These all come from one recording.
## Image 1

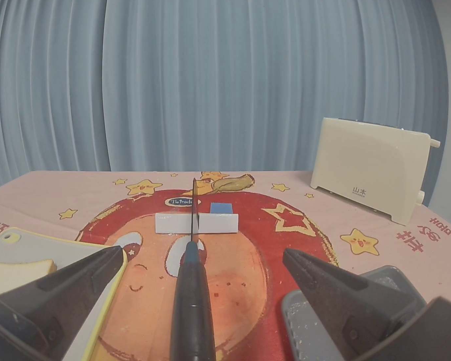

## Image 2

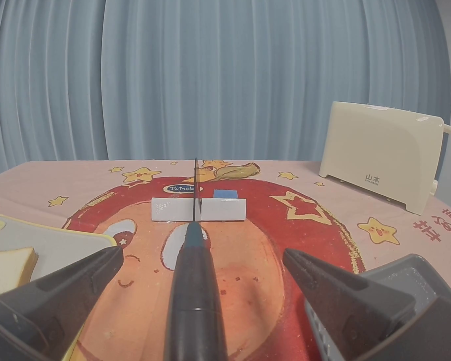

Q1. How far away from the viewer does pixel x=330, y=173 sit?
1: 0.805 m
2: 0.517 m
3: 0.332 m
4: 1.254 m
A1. 3: 0.332 m

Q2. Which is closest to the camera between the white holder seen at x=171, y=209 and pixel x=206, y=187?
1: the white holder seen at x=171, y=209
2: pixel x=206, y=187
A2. 1: the white holder seen at x=171, y=209

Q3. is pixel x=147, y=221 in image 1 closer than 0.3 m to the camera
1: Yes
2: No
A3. 1: Yes

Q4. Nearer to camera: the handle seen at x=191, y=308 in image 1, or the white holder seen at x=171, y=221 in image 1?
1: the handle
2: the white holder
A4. 1: the handle

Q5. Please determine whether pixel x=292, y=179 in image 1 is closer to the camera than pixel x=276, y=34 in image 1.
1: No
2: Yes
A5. 2: Yes

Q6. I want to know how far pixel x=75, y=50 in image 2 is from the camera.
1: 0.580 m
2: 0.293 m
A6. 1: 0.580 m

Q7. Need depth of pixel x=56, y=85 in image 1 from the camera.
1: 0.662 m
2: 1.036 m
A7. 1: 0.662 m

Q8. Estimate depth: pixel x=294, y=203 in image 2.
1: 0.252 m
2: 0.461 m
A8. 1: 0.252 m

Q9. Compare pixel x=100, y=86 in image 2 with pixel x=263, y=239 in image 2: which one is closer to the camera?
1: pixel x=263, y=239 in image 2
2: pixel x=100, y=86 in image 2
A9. 1: pixel x=263, y=239 in image 2

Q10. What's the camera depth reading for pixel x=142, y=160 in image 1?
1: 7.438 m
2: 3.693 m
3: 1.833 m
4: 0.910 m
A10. 4: 0.910 m

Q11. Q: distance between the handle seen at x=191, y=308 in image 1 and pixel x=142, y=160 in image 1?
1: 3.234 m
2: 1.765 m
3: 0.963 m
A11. 3: 0.963 m

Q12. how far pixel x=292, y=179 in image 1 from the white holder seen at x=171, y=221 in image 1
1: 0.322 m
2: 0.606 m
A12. 1: 0.322 m

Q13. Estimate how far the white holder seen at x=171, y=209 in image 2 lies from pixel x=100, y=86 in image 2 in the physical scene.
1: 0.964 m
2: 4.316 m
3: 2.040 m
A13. 1: 0.964 m

